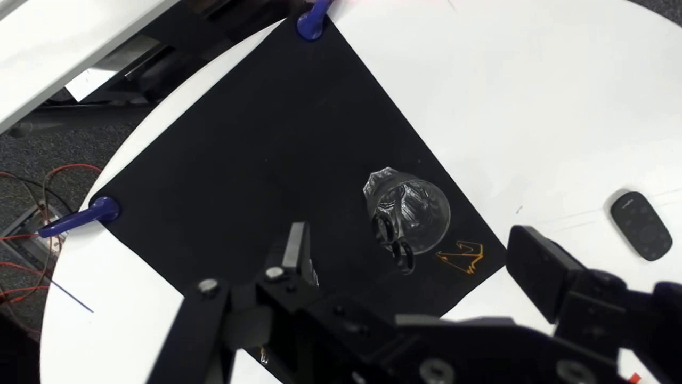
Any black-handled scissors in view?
Yes

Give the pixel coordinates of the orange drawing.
463,257

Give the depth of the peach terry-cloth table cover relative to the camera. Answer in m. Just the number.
No peach terry-cloth table cover in view

